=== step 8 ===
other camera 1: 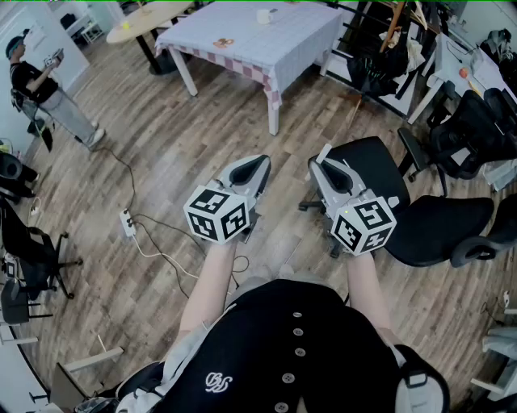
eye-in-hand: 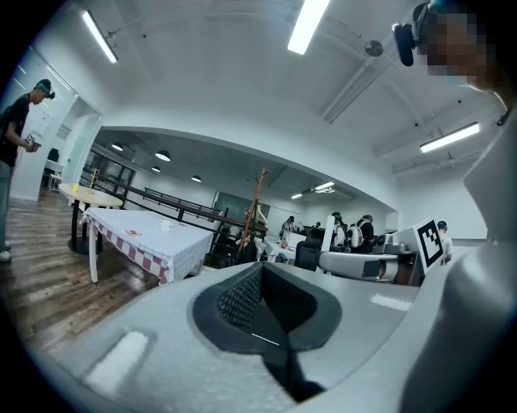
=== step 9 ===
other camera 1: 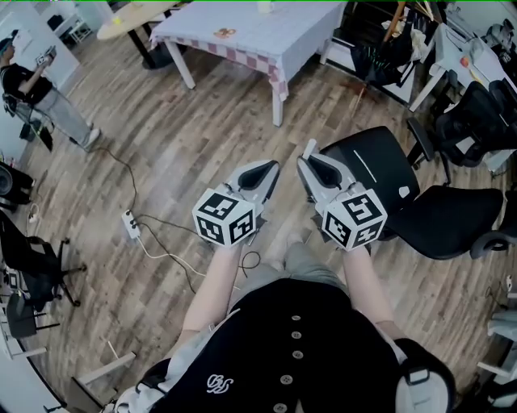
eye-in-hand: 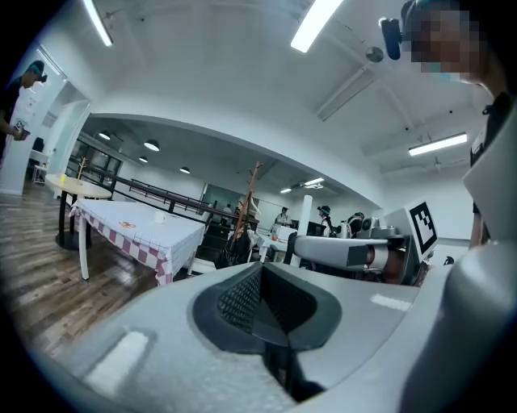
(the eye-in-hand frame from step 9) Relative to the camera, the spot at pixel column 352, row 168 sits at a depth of 2.37 meters.
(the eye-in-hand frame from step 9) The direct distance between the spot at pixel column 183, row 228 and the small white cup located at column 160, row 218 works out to 0.22 meters.
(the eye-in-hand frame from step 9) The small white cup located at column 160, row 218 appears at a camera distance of 0.87 meters.
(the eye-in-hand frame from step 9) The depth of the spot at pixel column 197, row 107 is 1.59 meters.
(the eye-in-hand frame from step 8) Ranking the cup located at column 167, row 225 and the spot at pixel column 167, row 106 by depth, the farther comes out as the spot at pixel column 167, row 106.
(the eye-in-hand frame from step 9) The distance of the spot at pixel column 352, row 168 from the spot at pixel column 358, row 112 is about 1.23 meters.
